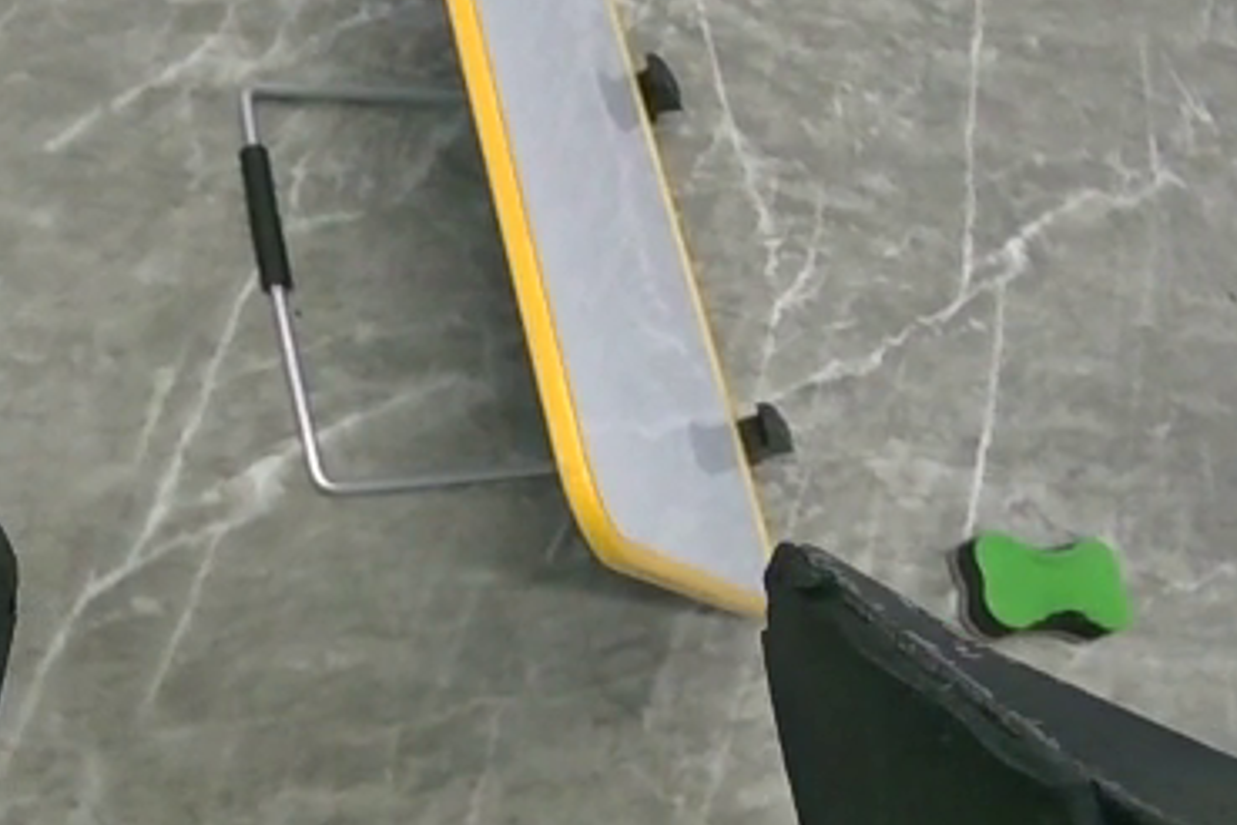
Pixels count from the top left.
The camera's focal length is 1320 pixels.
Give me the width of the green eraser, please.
3.2 centimeters
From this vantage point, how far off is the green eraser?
50.1 centimeters
